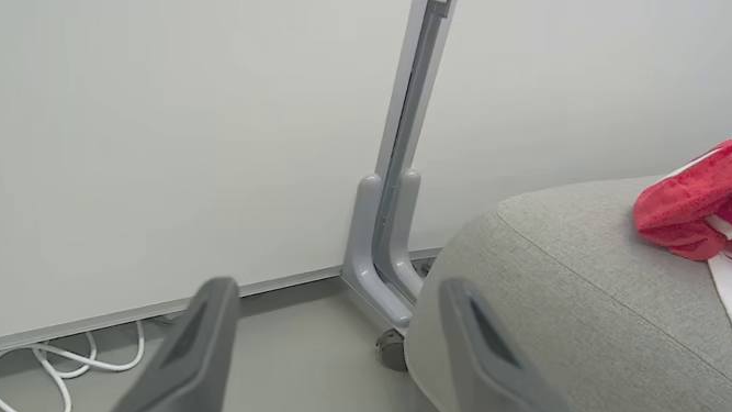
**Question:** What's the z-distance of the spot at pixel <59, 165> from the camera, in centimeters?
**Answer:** 56.2 cm.

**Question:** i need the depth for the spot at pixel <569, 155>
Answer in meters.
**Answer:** 1.068 m.

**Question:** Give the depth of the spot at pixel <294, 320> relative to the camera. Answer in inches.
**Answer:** 33.5 in.

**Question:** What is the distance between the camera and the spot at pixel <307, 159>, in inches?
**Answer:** 29.1 in.

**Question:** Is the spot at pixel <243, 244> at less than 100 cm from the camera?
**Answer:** Yes.

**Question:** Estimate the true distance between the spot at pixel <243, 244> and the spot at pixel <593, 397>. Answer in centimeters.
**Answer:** 48.9 cm.

